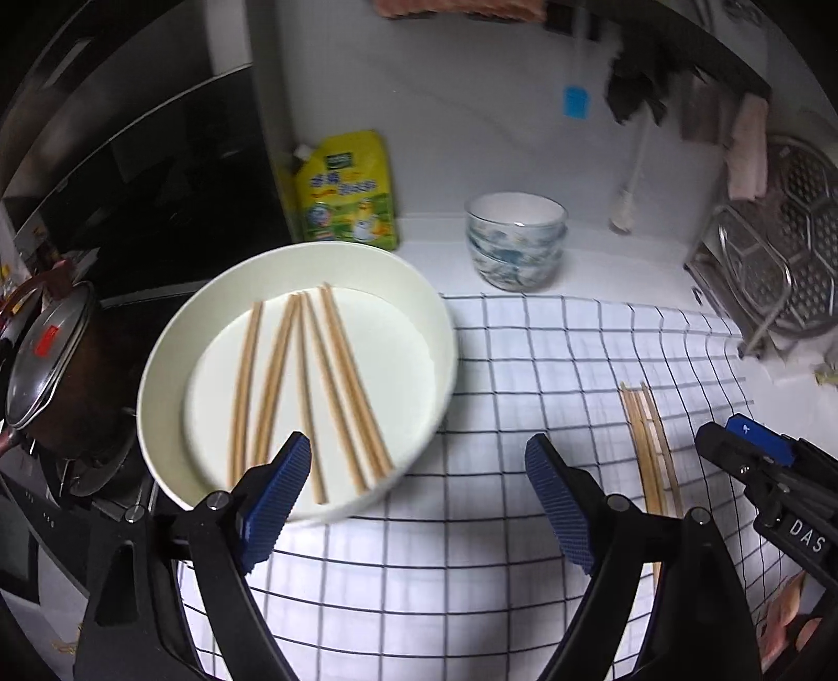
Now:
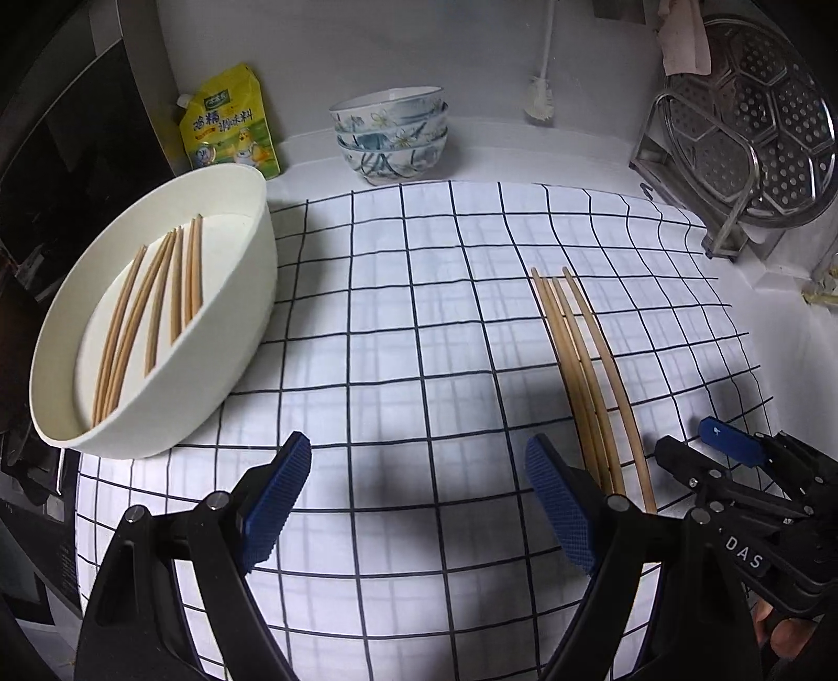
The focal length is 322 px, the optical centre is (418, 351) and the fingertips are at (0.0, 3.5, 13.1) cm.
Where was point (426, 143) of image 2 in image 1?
[549, 263]
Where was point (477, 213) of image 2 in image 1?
[582, 329]
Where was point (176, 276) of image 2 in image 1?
[319, 348]
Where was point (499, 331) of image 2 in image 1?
[601, 434]
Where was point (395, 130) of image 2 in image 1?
[530, 250]
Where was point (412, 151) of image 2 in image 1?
[539, 268]
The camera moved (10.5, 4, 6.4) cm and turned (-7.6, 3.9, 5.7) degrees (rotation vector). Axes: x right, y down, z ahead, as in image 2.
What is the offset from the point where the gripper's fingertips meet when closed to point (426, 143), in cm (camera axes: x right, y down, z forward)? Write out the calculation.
In image 1: (549, 263)
Lens distortion: too large to triangulate
Depth ~ 25.9 cm
Right of the camera ~ 0.7 cm
Down from the camera ~ -19.7 cm
Offset = (right, down, depth) - fingertips = (0.7, -19.7, 25.9) - (0.0, 3.5, 13.1) = (0.7, -23.2, 12.8) cm
Between the fingers? no
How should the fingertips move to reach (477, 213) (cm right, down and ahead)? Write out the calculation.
In image 1: (582, 329)
Lens distortion: too large to triangulate
Depth ~ 27.6 cm
Right of the camera ~ 5.5 cm
Down from the camera ~ -12.7 cm
Offset = (right, down, depth) - fingertips = (5.5, -12.7, 27.6) - (0.0, 3.5, 13.1) = (5.5, -16.2, 14.5) cm
Between the fingers? no
